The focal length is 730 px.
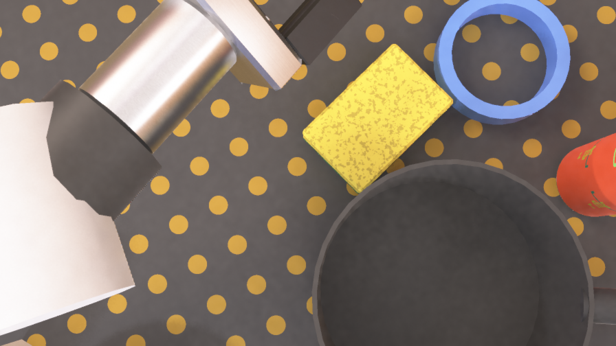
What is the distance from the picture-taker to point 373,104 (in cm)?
52.0

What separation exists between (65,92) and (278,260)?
0.224 metres

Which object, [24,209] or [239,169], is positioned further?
[239,169]

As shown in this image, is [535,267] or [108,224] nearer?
[108,224]

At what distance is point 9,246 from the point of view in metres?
0.331

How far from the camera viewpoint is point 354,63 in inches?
21.67

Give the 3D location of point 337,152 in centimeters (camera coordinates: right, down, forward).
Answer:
(2.1, -1.5, 51.7)

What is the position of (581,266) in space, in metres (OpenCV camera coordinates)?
(0.167, 0.057, 0.443)

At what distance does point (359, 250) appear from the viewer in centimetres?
53.2

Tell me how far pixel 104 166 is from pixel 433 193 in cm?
26.3

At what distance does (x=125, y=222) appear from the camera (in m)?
0.540

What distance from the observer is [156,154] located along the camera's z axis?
0.545 meters

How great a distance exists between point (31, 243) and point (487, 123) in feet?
1.119

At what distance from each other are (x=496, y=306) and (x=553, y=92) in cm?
16.0

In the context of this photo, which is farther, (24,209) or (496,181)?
(496,181)

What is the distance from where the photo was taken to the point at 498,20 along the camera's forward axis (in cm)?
55.2

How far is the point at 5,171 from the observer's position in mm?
338
